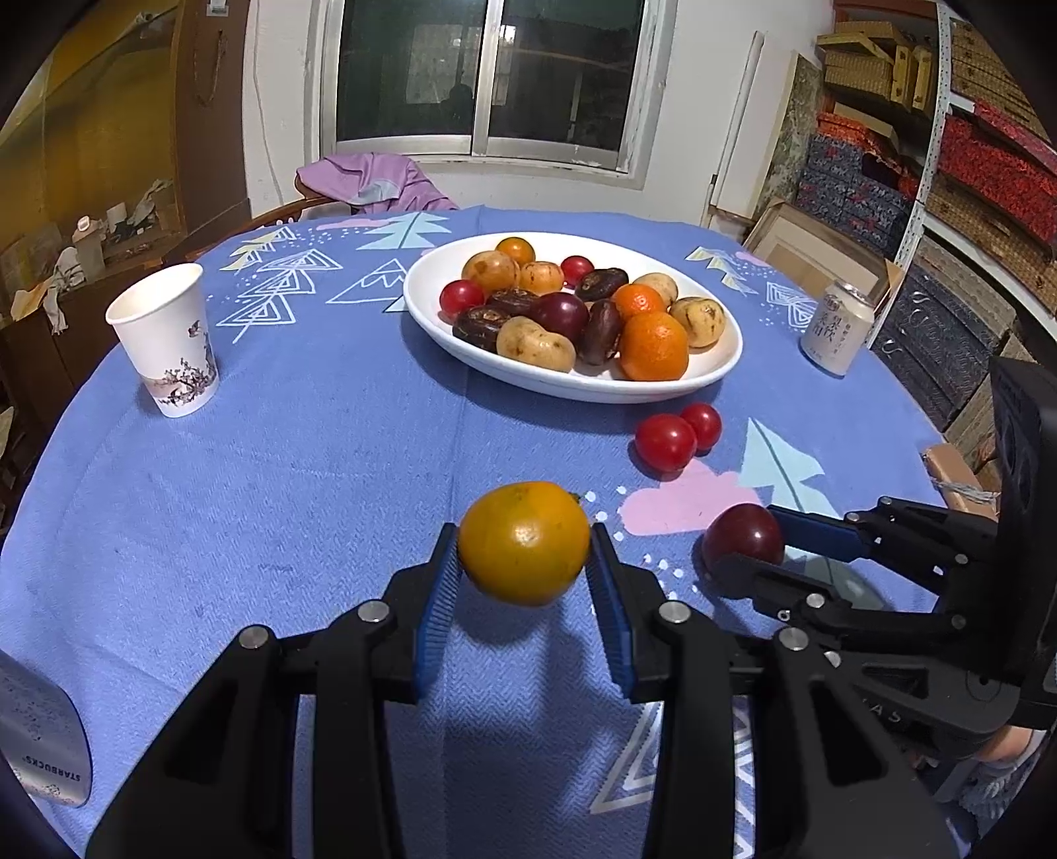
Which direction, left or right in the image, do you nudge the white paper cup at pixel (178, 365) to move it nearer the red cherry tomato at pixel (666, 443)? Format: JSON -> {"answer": "right"}
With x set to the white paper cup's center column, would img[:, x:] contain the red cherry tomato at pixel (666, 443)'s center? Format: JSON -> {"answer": "yes"}
